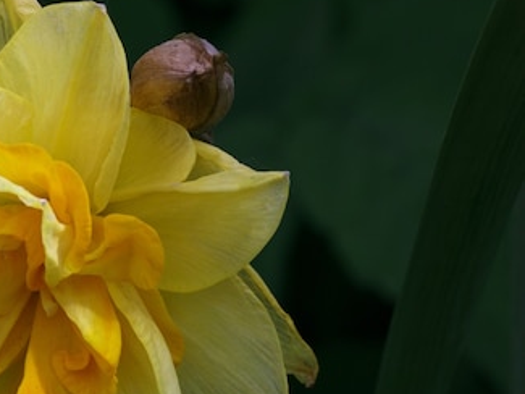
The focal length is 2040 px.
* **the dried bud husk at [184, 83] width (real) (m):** 0.014
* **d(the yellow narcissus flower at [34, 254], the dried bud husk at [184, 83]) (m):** 0.035
